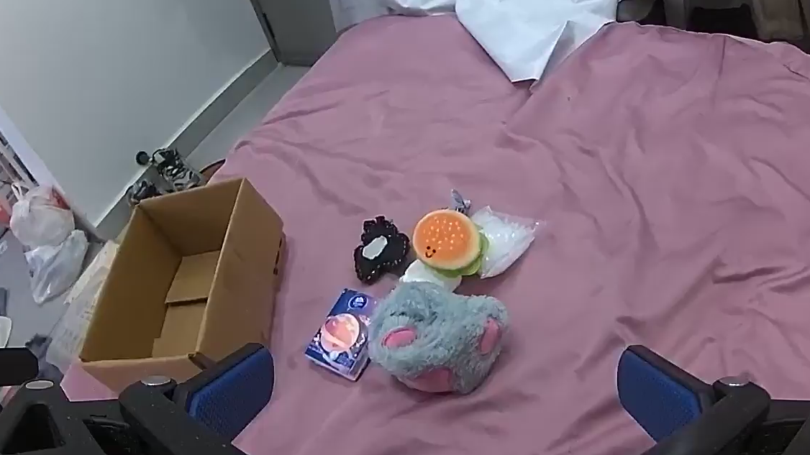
the grey plush at [447, 320] long side	9.7 centimeters
estimated 3D distance, the grey plush at [447, 320] to the cardboard box at [190, 285]	33.7 centimeters
